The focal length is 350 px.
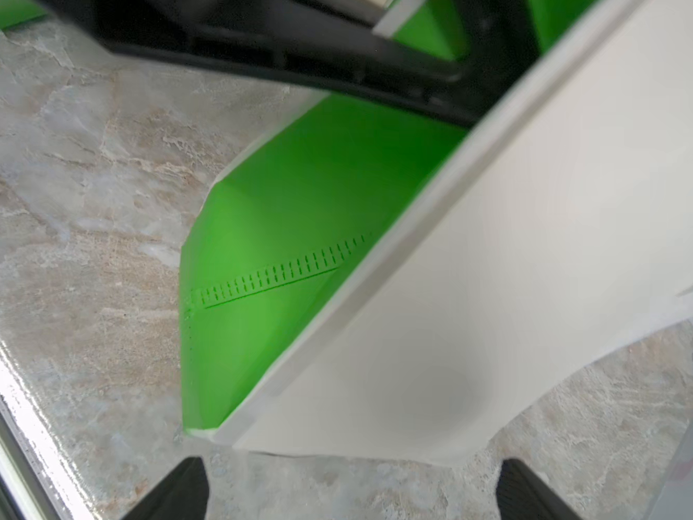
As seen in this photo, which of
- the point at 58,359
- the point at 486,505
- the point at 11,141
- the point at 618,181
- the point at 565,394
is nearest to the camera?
the point at 618,181

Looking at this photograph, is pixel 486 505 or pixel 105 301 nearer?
pixel 105 301

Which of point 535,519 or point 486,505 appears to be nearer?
point 535,519

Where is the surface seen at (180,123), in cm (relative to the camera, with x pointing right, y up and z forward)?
(-13.9, 10.6, 30.6)

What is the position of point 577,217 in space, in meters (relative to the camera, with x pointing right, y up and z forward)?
(0.044, 0.008, 0.066)

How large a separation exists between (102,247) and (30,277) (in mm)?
44

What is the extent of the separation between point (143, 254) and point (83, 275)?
0.128 ft

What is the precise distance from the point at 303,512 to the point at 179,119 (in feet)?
1.029

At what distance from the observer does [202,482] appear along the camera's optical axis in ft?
0.304

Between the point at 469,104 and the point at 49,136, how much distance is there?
31.5 centimetres

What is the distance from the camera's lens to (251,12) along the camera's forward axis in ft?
0.217

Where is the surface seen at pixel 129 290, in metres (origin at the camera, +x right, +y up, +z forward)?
(-0.158, -0.021, 0.262)

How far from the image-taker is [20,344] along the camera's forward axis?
233 millimetres

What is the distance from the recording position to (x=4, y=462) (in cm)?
21.7

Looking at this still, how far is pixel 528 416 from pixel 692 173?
371mm

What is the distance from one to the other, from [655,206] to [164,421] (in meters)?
0.287

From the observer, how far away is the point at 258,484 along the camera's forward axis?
260 millimetres

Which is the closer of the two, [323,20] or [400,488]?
[323,20]

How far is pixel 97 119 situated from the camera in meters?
0.283

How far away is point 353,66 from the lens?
0.228 ft

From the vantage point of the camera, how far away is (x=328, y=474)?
0.279 m

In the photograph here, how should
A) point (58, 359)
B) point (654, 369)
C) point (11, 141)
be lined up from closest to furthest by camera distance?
point (58, 359)
point (11, 141)
point (654, 369)

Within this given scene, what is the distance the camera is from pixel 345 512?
27.7cm
